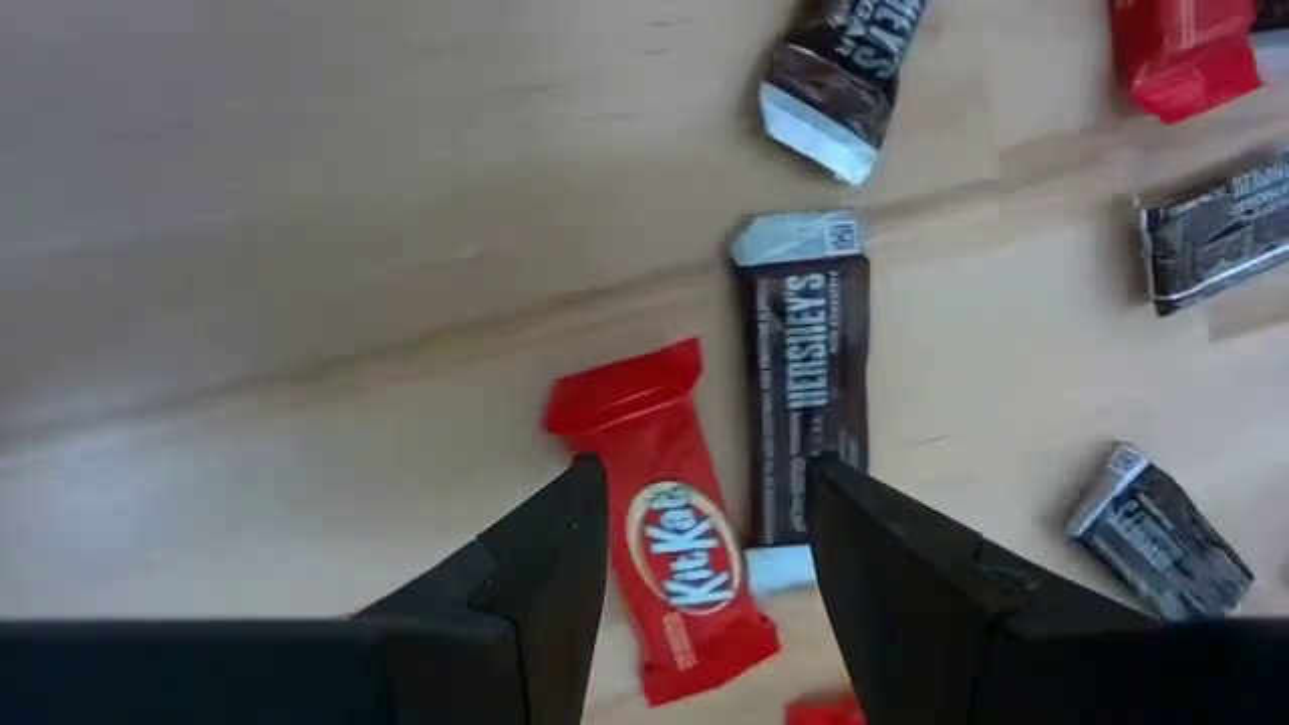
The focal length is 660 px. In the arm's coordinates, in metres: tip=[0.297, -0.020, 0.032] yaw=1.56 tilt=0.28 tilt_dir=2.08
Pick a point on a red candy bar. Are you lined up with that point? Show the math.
Red candy bar: pixel (619, 413)
Going straight down, the gripper lands at: (658, 424)
Offset right in the image ≈ -0.008 m
Offset up in the image ≈ 0.003 m
Image right, in the arm's axes = (cos(yaw), sin(yaw)) = (cos(1.56), sin(1.56)) = (0.011, 1.000)
Image up, in the arm's axes = (-sin(yaw), cos(yaw)) = (-1.000, 0.011)
Move = offset right × image right + offset up × image up = -0.008 × (0.011, 1.000) + 0.003 × (-1.000, 0.011) = (-0.003, -0.008) m
New position = tip + move = (0.297, -0.020) + (-0.003, -0.008) = (0.294, -0.028) m
Length of the move = √((-0.003)² + (-0.008)²) = 0.009 m
Lined up (within 0.02 m)? 0.009 < 0.02, so yes
